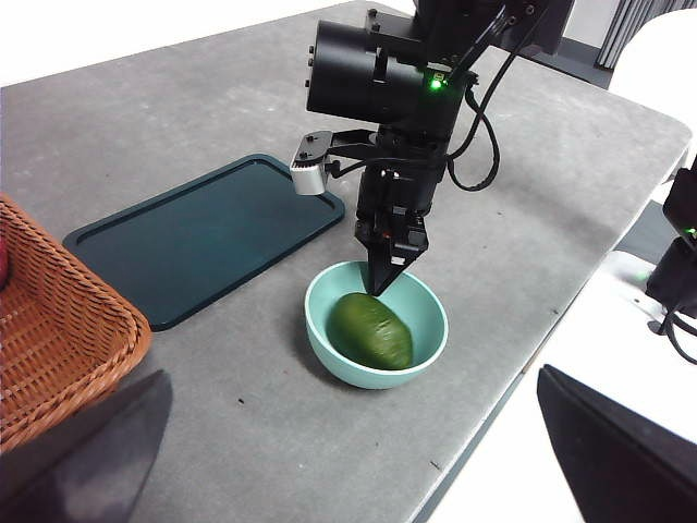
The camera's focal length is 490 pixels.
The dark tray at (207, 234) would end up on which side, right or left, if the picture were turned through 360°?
left

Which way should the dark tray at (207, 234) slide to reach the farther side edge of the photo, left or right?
right

